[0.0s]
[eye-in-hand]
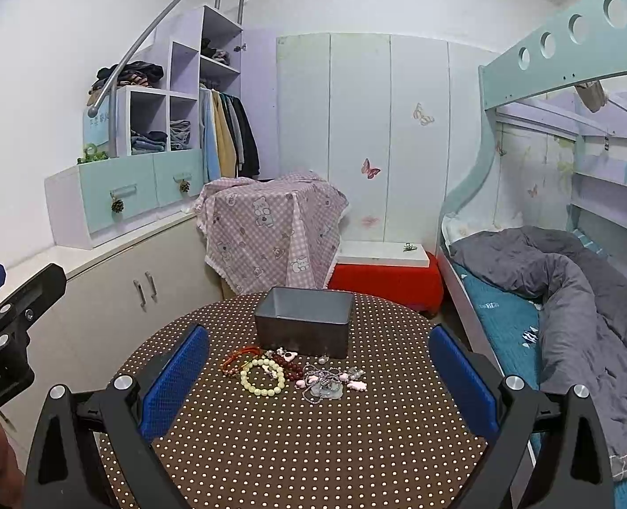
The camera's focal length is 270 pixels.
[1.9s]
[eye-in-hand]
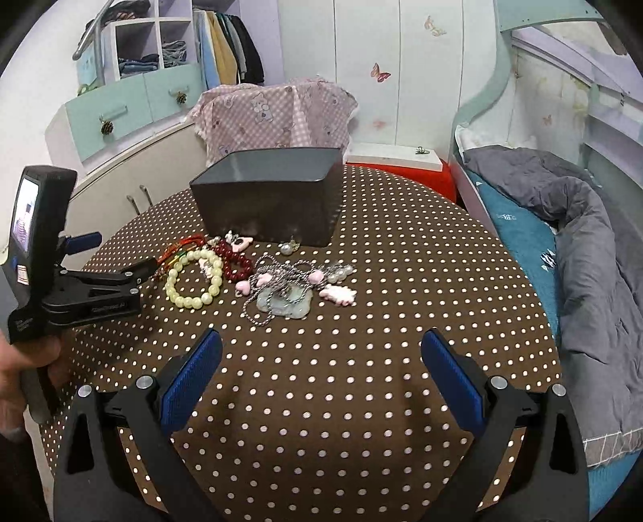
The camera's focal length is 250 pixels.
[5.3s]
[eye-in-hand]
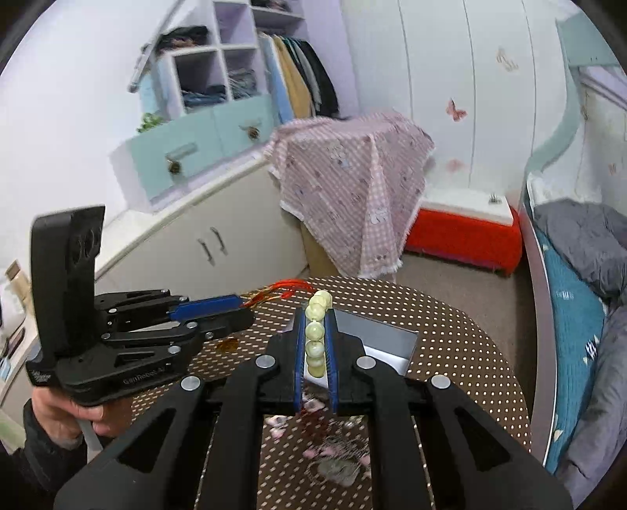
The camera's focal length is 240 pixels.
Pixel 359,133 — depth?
Along the camera's viewing axis, pixel 359,133 is 0.813 meters out.

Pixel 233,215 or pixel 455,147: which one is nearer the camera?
Out of pixel 233,215 and pixel 455,147, closest to the camera is pixel 233,215.

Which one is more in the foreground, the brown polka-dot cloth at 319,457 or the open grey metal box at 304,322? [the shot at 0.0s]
Comparing the brown polka-dot cloth at 319,457 and the open grey metal box at 304,322, the smaller distance from the camera belongs to the brown polka-dot cloth.

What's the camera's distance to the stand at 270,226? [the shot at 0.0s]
The depth of the stand at 270,226 is 1.171 meters.

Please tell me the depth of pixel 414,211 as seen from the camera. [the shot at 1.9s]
Seen from the camera, pixel 414,211 lies at a depth of 0.271 meters.

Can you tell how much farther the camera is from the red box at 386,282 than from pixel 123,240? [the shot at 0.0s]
The red box at 386,282 is farther from the camera than pixel 123,240 by 0.765 meters.

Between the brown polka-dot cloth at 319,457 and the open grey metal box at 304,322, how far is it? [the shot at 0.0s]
Between the open grey metal box at 304,322 and the brown polka-dot cloth at 319,457, the distance is 0.193 meters.

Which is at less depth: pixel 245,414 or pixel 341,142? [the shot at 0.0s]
From the camera's viewpoint, the closer of pixel 245,414 and pixel 341,142 is pixel 245,414.

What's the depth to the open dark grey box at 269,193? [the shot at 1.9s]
Measured from the camera, the open dark grey box at 269,193 is 0.208 meters away.

